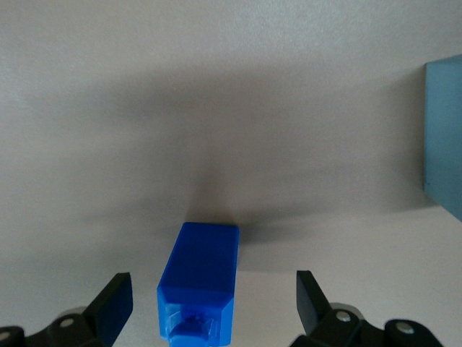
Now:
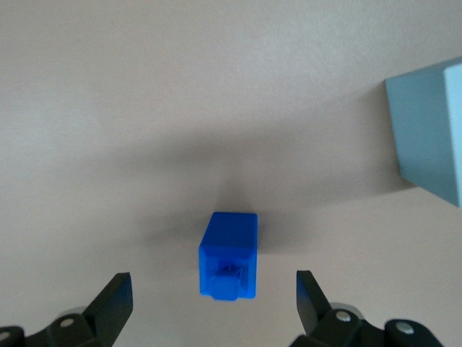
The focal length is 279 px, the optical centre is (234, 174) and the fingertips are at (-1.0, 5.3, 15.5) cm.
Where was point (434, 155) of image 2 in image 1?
out of view
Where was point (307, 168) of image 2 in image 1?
[306, 174]
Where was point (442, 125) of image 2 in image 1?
out of view
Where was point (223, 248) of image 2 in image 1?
[189, 291]
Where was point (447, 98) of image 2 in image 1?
out of view
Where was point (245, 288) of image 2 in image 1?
[216, 338]
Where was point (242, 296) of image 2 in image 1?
[213, 346]
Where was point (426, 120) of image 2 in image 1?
out of view
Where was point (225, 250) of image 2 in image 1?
[191, 295]
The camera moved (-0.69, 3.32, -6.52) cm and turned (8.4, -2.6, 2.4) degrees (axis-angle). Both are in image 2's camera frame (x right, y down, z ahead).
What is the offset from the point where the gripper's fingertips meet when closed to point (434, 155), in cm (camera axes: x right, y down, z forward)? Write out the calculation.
In image 1: out of view, so can't triangulate
Depth ≈ 19.2 cm
Right of the camera = (x - centre x) * depth / focal length = (434 - 234) * 19.2 / 279 = 13.8 cm
Down from the camera = (y - centre y) * depth / focal length = (155 - 174) * 19.2 / 279 = -1.3 cm
Offset = (right, down, depth) - fingertips = (13.8, -1.3, 19.2) - (-1.0, 5.3, 15.5) = (14.8, -6.6, 3.7) cm
Between the fingers? no
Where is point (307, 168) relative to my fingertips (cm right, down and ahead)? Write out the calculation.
In image 1: (306, 174)
Lens distortion: small
Without the rotation = (306, 174) rotated by (-8.4, 2.6, -2.4) degrees = (321, 212)
Parallax in y = 212 - 168 = 44 px
Pixels from centre = 212 - 174 = 38 px
Depth = (focal length * move down - pixels from centre * move ahead) / parallax = (279 * 3.32 - 38 * (-6.52)) / 44 = (926.28 - (-247.76)) / 44 = 1174.04 / 44 = 26.7 cm
Right of the camera = (x - centre x) * depth / focal length = (307 - 234) * 26.7 / 279 = 7.0 cm
Down from the camera = (y - centre y) * depth / focal length = (168 - 174) * 26.7 / 279 = -0.6 cm
Offset = (right, down, depth) - fingertips = (7.0, -0.6, 26.7) - (-1.0, 5.3, 15.5) = (8.0, -5.9, 11.2) cm
Between the fingers? no
